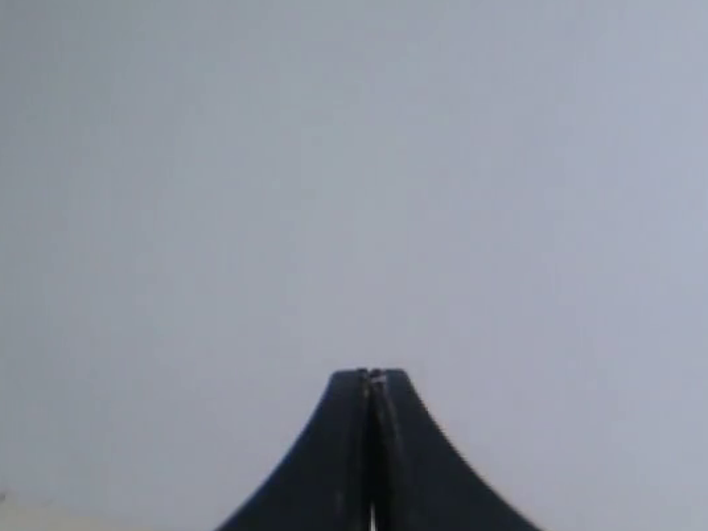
Question: Need depth of the surface at 193,400 from the camera. Use millimeters. Roughly is fine. Return JSON.
Answer: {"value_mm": 645}

Question: Say the depth of the surface at 371,307. Use millimeters. Roughly is fine. Return JSON.
Answer: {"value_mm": 625}

Question: Which is the more faraway one, the surface at 684,97 or the surface at 359,408? Return JSON.
Answer: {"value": "surface at 684,97"}

Question: Find the distance between the surface at 490,5 and the surface at 371,307. Use millimeters. Roughly is fine. Return JSON.
Answer: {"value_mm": 291}

Question: how far away is the surface at 282,416 from the camera in this shot
Use millimeters. Roughly is fine. Return JSON.
Answer: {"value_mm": 650}

Question: How far is the surface at 52,23 from where the picture was taken? Use millimeters. Roughly is fine. Return JSON.
Answer: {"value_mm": 566}

